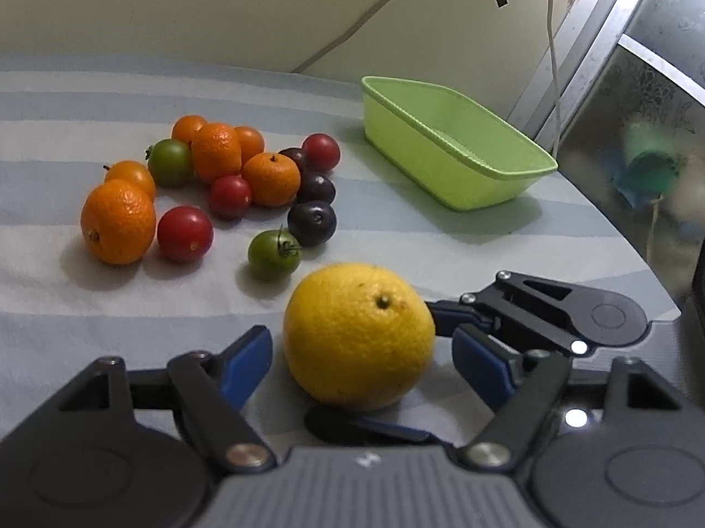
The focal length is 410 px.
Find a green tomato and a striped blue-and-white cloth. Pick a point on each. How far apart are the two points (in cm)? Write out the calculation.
Green tomato: pixel (274, 255), depth ≈ 19.9 cm
Striped blue-and-white cloth: pixel (29, 311), depth ≈ 13.7 cm
Gap across the image ≈ 11.2 cm
Depth gap = 19.9 - 13.7 = 6.2 cm
Total distance = sqrt(gap across the image^2 + depth gap^2) = sqrt(11.2^2 + 6.2^2) = 12.8 cm
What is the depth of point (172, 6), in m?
0.363
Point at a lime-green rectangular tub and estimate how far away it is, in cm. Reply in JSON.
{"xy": [501, 177], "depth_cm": 29.8}
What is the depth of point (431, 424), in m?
0.182
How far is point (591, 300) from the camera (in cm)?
18.1
